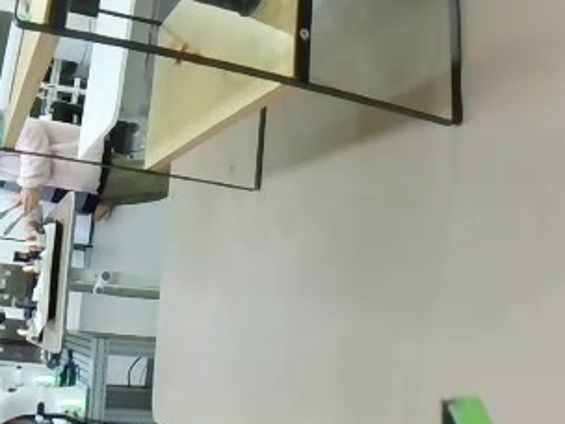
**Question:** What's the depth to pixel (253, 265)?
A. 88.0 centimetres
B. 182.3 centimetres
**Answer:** A.

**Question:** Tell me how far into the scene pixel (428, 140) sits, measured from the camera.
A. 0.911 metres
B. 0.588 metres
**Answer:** B.

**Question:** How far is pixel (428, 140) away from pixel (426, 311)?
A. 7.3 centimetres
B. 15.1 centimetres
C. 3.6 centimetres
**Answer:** B.

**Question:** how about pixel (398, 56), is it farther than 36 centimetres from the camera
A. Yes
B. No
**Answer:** A.

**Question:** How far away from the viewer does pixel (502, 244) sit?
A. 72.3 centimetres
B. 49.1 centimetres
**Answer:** B.

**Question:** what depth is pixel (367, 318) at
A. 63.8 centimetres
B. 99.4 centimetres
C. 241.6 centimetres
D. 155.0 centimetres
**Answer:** A.

